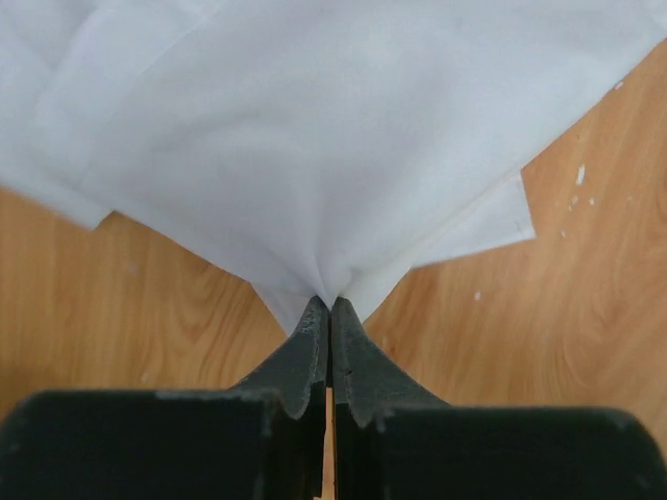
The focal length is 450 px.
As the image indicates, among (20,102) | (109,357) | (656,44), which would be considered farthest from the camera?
(109,357)

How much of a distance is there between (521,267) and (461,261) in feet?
0.092

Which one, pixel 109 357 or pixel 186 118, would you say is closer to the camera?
pixel 186 118

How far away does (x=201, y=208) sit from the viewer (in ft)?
0.641

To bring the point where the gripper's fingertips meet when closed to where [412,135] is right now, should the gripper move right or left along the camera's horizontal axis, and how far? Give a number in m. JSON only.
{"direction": "right", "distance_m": 0.032}

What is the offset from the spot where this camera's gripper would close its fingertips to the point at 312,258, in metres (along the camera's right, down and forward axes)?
(-0.007, -0.016, 0.018)

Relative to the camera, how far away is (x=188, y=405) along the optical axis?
0.110 feet

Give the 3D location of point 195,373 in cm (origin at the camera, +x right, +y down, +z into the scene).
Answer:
(-7.5, 6.8, 24.5)

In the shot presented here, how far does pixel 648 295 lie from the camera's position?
20.8cm

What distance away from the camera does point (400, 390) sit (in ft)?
0.251

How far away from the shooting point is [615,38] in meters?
0.171

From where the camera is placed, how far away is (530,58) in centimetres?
17.3

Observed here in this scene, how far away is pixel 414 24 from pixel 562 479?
0.579 feet

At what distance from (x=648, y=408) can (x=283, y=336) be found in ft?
0.621

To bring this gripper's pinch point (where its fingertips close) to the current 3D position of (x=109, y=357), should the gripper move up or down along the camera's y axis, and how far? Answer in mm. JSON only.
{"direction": "down", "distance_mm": 41}

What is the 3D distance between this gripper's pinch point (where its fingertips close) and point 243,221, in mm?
61

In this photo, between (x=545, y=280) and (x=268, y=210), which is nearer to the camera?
(x=268, y=210)

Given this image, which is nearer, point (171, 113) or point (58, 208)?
point (171, 113)

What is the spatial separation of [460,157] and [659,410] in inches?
6.80

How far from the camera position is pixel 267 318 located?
0.231m

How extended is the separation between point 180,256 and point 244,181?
0.064m

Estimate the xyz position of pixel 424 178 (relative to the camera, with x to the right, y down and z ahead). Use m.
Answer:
(0.035, -0.028, 0.174)

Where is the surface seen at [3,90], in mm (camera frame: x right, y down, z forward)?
(-151, -73, 205)

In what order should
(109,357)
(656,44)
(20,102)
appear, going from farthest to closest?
(109,357) > (20,102) > (656,44)

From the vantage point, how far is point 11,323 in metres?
0.247

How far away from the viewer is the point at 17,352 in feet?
0.830

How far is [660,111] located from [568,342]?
0.110 metres
